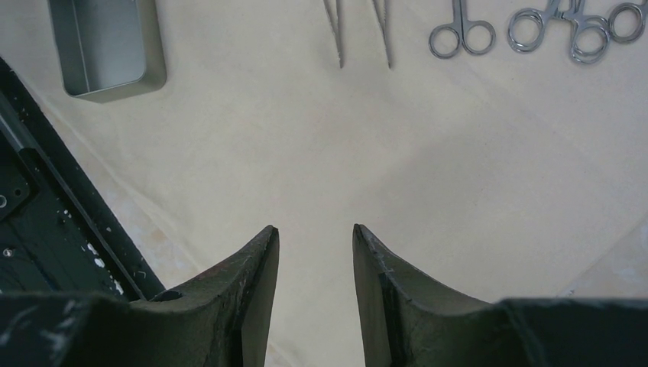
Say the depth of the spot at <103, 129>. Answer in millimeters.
approx. 327 mm

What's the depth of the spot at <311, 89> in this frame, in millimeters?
approx. 295 mm

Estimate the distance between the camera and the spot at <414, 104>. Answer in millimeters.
approx. 284 mm

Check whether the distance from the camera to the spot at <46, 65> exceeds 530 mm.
no

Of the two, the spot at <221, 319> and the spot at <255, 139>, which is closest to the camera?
the spot at <221, 319>

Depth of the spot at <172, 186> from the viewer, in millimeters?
approx. 318 mm

